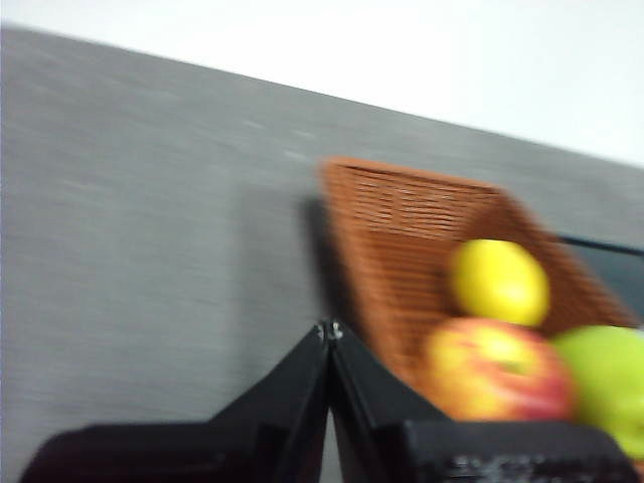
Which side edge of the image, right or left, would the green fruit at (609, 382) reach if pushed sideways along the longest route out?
left
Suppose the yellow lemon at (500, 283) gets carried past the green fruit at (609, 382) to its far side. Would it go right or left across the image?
right
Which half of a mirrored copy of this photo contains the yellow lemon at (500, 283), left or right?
left
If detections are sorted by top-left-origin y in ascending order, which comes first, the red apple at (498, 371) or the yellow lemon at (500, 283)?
the yellow lemon
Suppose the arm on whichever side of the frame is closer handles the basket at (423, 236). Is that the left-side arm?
no
